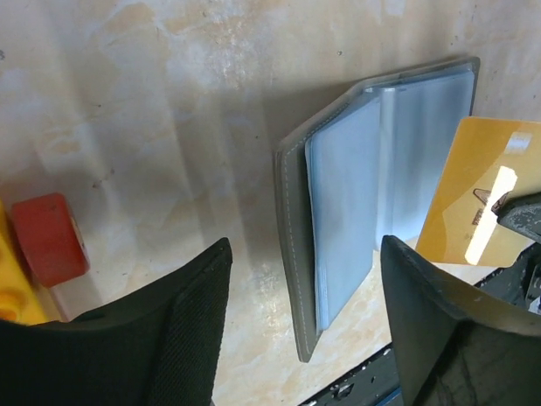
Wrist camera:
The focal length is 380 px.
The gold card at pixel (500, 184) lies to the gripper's right.
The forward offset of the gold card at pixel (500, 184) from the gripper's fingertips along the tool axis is 3 cm.
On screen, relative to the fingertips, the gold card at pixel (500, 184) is higher.
